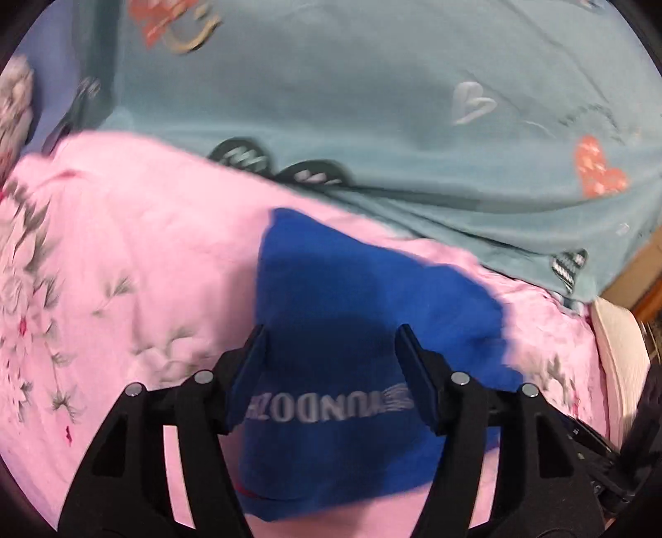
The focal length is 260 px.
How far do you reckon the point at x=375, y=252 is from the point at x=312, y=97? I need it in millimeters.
156
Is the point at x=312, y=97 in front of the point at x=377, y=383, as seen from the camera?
no
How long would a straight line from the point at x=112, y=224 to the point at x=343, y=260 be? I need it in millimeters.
182
